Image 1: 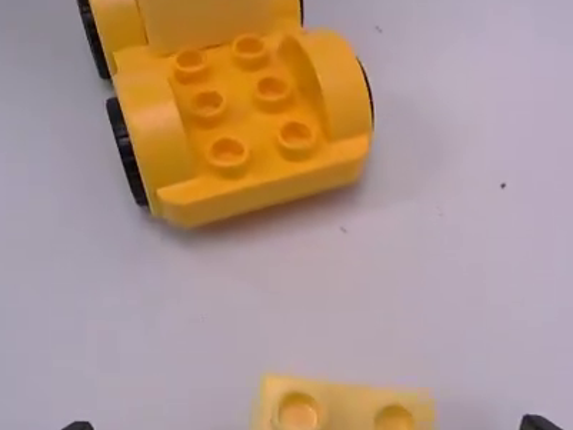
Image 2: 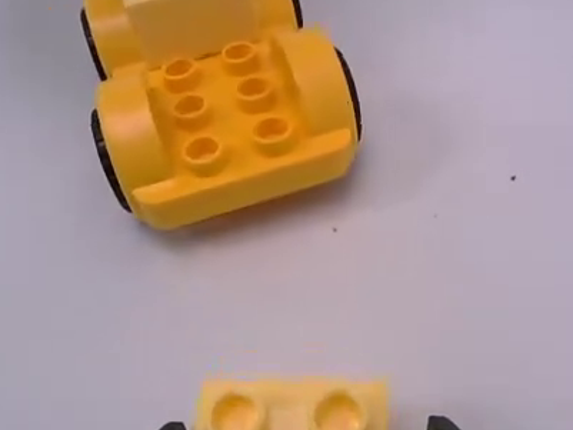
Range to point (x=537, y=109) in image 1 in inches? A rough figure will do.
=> approx. 7 inches
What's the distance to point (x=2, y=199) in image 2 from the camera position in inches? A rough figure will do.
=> approx. 6 inches
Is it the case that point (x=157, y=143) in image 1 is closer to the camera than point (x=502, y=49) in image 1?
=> yes
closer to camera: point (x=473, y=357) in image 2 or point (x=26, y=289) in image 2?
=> point (x=473, y=357) in image 2
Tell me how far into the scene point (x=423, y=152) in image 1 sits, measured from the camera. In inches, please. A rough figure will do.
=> approx. 6 inches
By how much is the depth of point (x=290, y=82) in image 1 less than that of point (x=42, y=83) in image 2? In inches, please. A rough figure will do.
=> 2 inches
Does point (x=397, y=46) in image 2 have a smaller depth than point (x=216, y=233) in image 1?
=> no
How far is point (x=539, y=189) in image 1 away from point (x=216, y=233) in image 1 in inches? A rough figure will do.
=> approx. 3 inches
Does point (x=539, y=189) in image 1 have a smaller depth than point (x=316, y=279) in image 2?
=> no
